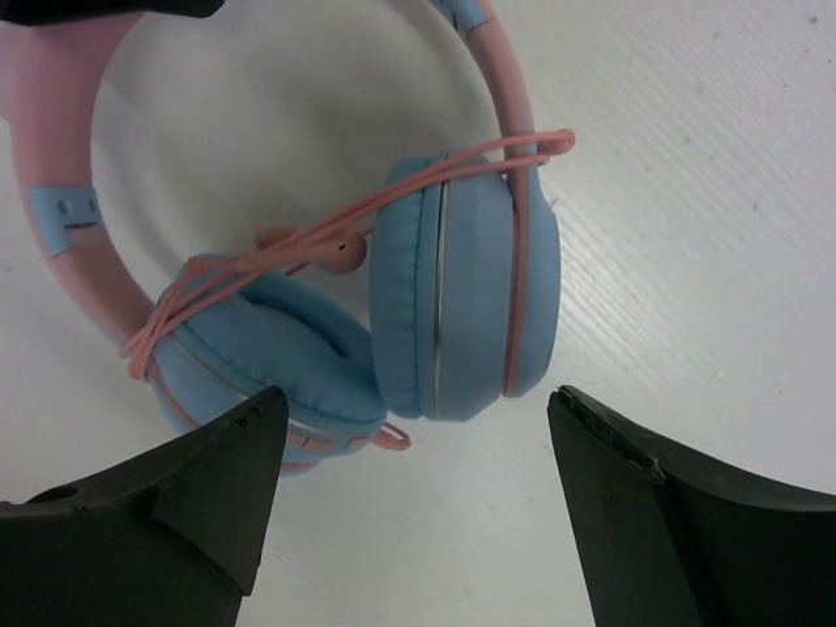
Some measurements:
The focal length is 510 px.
**Question:** To drop the pink headband out of the shot soonest, which way should the camera pan, left or right?
**Answer:** Right

**Question:** If you sort the light blue ear cup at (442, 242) and the pink headband by negative x ascending, which is at index 0, the light blue ear cup or the pink headband?
**Answer:** The light blue ear cup

